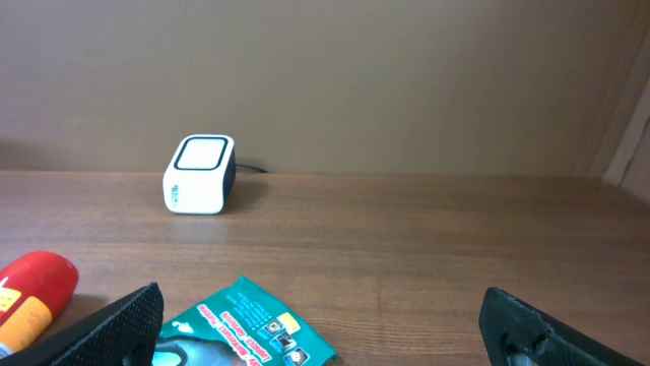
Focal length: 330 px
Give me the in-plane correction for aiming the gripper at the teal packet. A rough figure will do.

Left: 0.07 m / down: 0.16 m

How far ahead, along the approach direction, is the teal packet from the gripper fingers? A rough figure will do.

0.13 m

